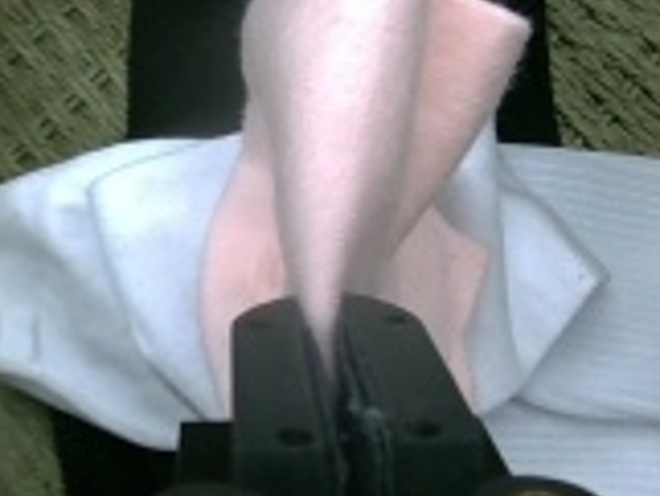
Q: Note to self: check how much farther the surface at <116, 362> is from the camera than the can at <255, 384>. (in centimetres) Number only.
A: can not found
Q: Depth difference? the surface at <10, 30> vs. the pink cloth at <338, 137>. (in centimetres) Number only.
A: 15.6
